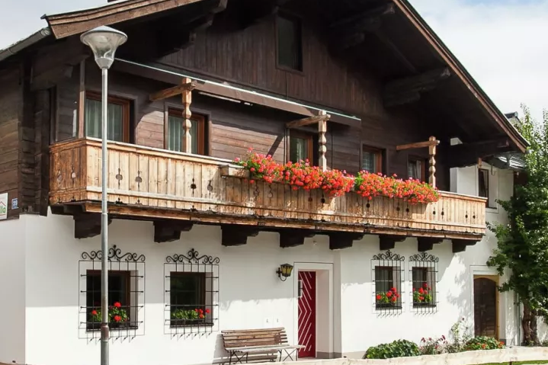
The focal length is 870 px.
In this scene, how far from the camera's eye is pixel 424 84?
22.3 m

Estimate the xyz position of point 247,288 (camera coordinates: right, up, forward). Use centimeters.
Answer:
(-58, -222, 1837)

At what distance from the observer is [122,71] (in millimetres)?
15963

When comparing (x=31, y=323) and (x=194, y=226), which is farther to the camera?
(x=194, y=226)

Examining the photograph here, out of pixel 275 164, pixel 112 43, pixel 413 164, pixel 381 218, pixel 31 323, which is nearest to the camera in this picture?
pixel 112 43

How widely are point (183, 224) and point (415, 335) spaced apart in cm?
878

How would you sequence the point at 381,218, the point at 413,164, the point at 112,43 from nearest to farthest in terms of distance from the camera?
the point at 112,43 → the point at 381,218 → the point at 413,164

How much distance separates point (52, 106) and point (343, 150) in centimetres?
838

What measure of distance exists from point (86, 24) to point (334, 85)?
8662mm

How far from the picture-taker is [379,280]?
22.0 meters

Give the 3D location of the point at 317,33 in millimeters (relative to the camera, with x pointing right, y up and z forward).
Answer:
(1024, 3565, 20939)

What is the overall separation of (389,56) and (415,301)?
627 centimetres

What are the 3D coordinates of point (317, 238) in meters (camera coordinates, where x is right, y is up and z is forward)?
(0.98, -1.30, 20.31)

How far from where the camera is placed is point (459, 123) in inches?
958

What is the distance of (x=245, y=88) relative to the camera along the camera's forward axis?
18.6 meters

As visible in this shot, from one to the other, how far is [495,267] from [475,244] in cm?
93

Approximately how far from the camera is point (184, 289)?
674 inches

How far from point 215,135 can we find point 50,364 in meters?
5.93

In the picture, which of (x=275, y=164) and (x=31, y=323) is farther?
(x=275, y=164)

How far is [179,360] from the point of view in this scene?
16.7m

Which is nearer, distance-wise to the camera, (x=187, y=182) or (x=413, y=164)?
(x=187, y=182)

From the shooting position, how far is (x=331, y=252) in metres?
20.7

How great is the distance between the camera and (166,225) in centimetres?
1597
